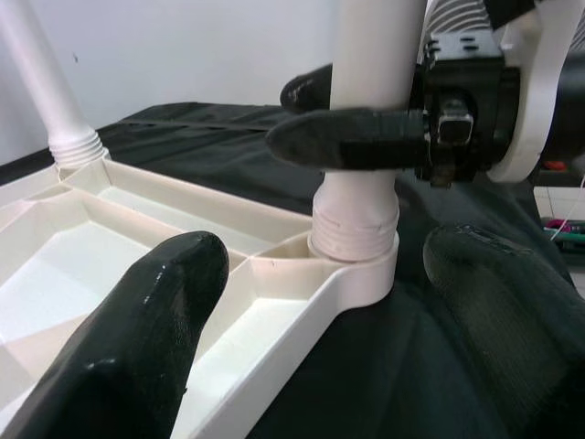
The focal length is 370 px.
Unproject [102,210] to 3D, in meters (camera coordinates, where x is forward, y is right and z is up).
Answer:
(0.339, -0.181, 0.007)

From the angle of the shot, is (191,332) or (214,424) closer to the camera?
(191,332)

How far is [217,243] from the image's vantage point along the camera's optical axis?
0.096 m

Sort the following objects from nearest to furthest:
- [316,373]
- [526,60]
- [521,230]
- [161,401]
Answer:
[161,401]
[526,60]
[316,373]
[521,230]

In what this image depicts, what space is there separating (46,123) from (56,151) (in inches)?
1.10

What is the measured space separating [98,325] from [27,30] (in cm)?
38.4

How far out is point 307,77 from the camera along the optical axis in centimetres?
21.8

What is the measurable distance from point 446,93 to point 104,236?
0.308m

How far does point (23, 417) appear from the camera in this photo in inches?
2.10

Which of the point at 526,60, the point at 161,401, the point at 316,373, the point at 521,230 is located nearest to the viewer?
the point at 161,401

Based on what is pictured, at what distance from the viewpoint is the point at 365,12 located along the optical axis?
0.504 feet

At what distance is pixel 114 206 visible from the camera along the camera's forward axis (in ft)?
1.065

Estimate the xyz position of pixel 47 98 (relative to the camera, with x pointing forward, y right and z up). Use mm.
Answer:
(343, -237, 114)

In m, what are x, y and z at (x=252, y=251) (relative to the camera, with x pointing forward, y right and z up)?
(0.284, -0.034, -0.026)

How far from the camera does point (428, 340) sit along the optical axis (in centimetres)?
21.1

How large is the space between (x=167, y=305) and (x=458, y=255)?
0.211 feet

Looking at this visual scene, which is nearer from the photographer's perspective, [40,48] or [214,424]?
[214,424]

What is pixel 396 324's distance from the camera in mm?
223

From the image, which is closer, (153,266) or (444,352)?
(153,266)

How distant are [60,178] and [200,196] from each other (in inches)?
6.74

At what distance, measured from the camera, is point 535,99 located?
0.135 metres

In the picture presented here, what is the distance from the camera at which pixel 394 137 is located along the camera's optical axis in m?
0.155

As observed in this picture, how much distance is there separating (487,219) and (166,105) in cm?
57.8
